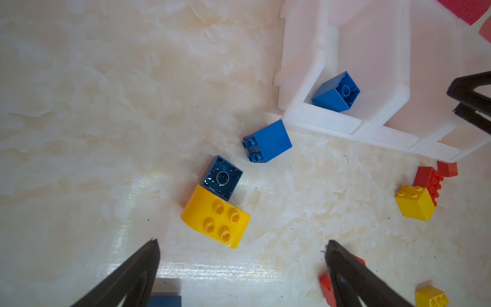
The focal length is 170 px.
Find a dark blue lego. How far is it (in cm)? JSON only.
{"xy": [220, 178], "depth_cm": 17.8}
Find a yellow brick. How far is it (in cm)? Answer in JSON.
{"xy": [430, 296], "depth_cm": 28.7}
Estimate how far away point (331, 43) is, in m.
0.262
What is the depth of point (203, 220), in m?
0.150
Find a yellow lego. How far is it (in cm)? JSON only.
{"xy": [210, 215], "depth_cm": 15.2}
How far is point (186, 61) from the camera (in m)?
0.189
